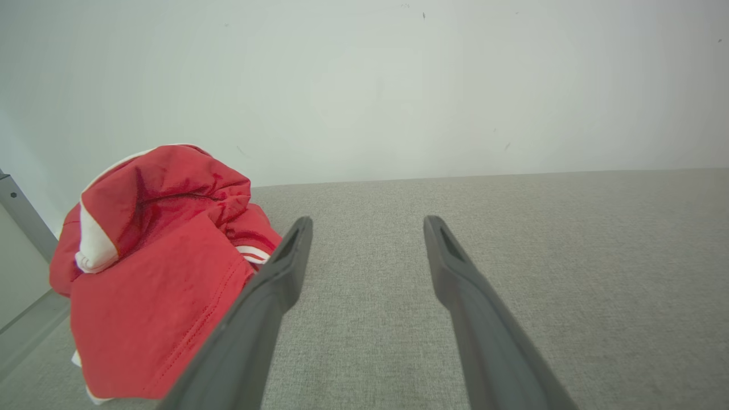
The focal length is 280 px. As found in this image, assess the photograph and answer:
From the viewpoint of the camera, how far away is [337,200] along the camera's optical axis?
407mm

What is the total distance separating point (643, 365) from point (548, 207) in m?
0.202

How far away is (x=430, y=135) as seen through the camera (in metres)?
0.604

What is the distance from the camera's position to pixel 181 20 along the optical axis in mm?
520

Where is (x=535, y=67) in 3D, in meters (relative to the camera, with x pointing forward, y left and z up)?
(0.525, -0.335, 0.297)

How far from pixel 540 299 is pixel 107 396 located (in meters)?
0.329

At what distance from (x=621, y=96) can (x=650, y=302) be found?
1.776 ft

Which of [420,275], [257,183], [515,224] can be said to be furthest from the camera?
[257,183]

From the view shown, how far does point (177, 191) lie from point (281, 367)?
0.583 feet

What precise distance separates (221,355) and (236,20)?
65.5 cm

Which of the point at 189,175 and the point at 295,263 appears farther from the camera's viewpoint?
the point at 189,175

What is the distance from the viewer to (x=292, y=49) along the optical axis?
538mm

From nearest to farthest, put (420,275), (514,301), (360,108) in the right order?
(514,301) < (420,275) < (360,108)

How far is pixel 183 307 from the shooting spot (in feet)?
0.661

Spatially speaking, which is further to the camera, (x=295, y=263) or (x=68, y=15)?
(x=68, y=15)

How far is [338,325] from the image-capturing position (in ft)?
0.735

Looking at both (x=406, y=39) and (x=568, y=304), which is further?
(x=406, y=39)

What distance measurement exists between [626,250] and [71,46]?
3.351 ft

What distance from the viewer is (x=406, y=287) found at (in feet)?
0.812

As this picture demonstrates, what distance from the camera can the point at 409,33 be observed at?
51.3 cm

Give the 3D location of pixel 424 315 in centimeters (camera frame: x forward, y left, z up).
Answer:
(22.3, -4.8, -7.9)

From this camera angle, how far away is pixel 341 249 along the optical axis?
301mm

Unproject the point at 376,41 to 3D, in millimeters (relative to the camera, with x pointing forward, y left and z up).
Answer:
(522, -24, 342)
